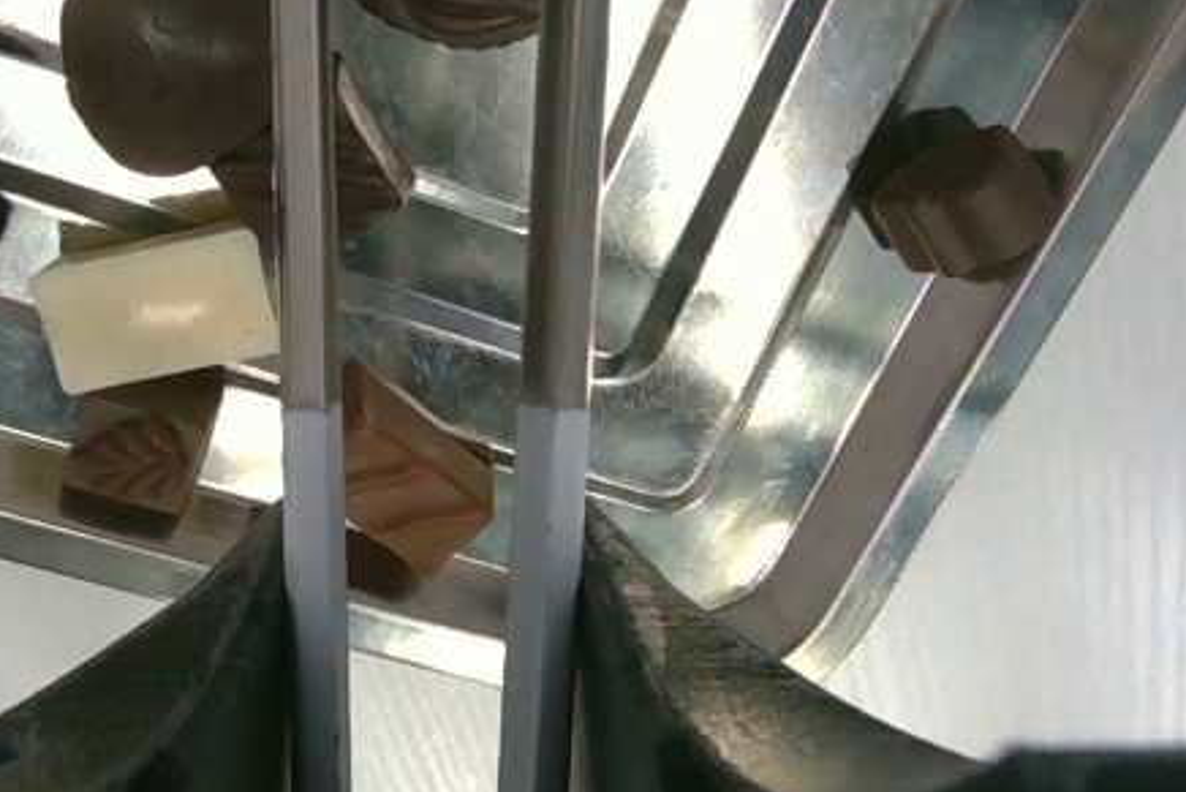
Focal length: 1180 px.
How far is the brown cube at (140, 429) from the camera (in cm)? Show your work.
Physical size ≈ 2.1 cm
Opposite edges: (79, 414), (205, 446)
Size in the image = √((205 − 79)² + (446 − 414)²) = 130 px
Distance = focal length × physical size / size in the image = 1180 × 2.1 / 130 = 19.1 cm
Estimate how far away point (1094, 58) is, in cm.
19.9
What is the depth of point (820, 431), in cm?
22.7
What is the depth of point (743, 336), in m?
0.217
